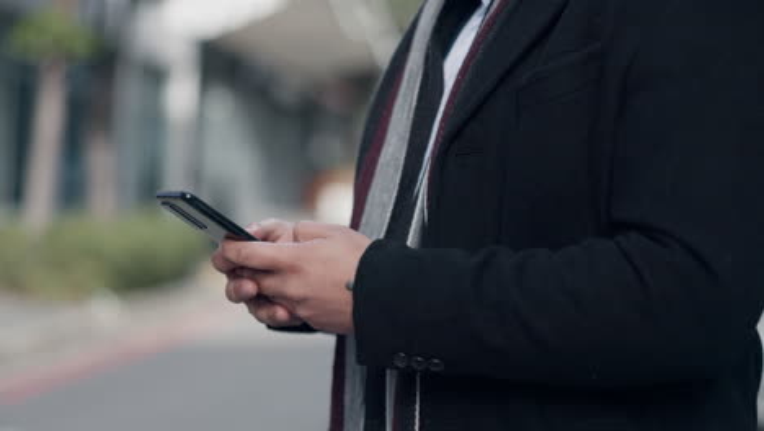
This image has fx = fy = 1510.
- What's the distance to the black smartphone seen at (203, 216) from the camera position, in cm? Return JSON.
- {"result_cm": 119}
